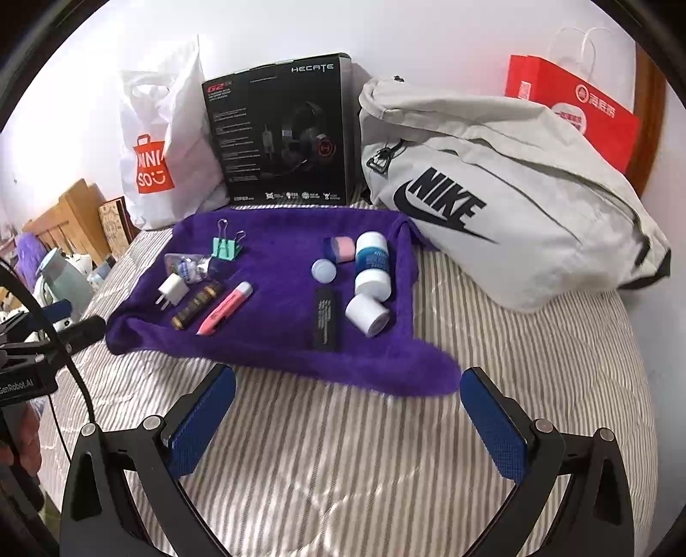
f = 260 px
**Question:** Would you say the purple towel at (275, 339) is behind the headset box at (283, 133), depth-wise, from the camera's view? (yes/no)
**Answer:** No.

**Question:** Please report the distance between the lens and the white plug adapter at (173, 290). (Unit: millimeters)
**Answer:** Depth: 270 mm.

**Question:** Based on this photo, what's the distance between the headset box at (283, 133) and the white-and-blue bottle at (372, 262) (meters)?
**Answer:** Best guess: 0.233 m.

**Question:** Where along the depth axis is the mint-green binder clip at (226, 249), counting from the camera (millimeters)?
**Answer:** Around 321 mm.

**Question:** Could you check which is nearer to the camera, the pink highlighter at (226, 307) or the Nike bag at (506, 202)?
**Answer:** I'd say the Nike bag.

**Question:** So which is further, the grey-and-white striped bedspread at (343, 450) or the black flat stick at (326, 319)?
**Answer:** The black flat stick, by depth.

